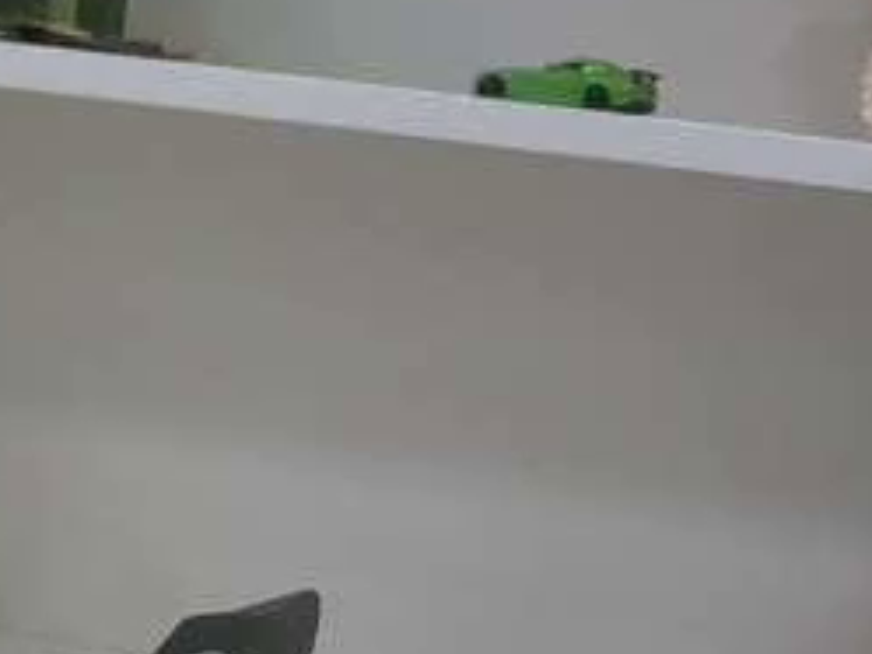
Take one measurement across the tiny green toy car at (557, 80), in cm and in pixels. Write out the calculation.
True span ~ 7.8 cm
Opposite edges: (486, 73), (657, 91)
Apparent span = sqrt((657 - 486)**2 + (91 - 73)**2) = 172 px
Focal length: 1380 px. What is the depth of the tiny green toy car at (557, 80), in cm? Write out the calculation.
Depth = focal length * true span / apparent span = 1380 * 7.8 / 172 = 62.6 cm
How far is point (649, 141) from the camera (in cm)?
52.4
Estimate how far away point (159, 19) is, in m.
0.791
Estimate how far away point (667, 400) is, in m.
0.774
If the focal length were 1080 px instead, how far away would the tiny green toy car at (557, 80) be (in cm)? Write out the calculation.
Depth = focal length * true span / apparent span = 1080 * 7.8 / 172 = 49.0 cm
